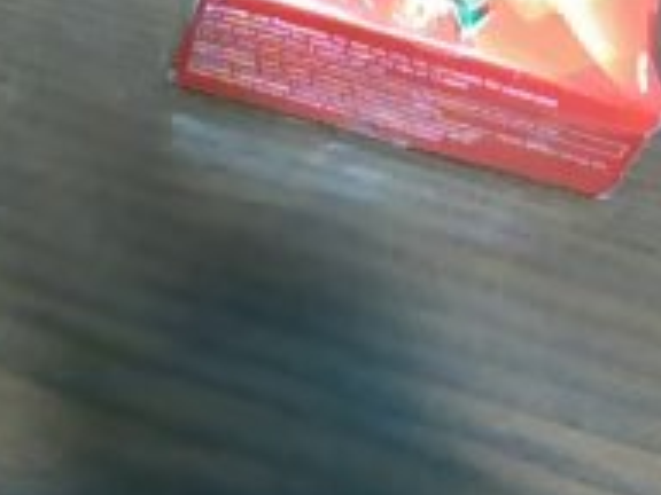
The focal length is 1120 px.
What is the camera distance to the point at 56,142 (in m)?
0.209

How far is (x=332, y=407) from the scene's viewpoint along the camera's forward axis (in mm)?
200

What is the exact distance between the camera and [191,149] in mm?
216

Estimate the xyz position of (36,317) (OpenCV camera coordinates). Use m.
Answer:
(-0.052, 0.013, 0.192)

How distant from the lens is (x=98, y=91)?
0.710 ft

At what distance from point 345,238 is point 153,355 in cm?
4.4

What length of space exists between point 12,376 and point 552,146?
0.108 metres

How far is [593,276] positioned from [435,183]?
0.110 ft

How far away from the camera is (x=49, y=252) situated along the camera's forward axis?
19.8cm

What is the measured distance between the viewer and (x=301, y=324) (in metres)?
0.206

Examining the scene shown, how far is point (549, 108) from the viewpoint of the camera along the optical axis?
0.701 ft

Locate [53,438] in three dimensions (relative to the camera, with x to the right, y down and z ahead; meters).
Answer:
(-0.046, 0.032, 0.184)

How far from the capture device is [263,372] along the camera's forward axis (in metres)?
0.199

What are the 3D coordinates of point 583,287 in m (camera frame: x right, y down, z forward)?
(0.045, 0.007, 0.225)

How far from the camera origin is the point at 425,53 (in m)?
0.205
